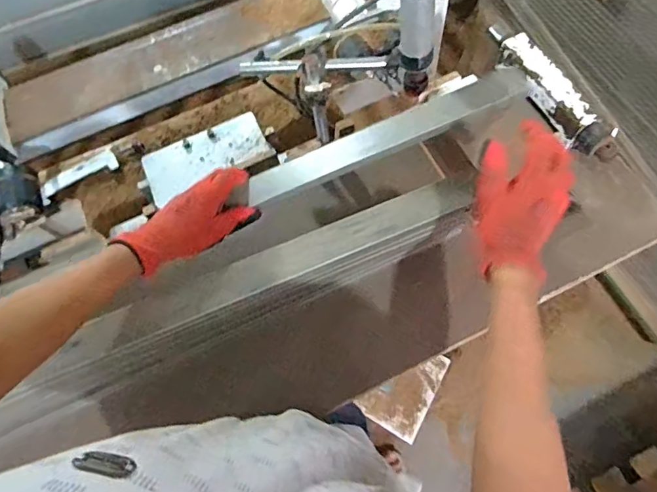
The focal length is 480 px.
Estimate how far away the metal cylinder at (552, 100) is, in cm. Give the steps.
Opposite edges: (488, 28), (611, 157)
True span ≈ 29.6 cm
Apparent span = √((611 - 488)² + (157 - 28)²) = 178 px
Distance = focal length · true span / apparent span = 480 · 29.6 / 178 = 79.8 cm
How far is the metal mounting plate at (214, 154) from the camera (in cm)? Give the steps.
Opposite edges: (147, 183), (263, 132)
True span ≈ 24.3 cm
Apparent span = √((263 - 147)² + (183 - 132)²) = 127 px
Distance = focal length · true span / apparent span = 480 · 24.3 / 127 = 91.8 cm
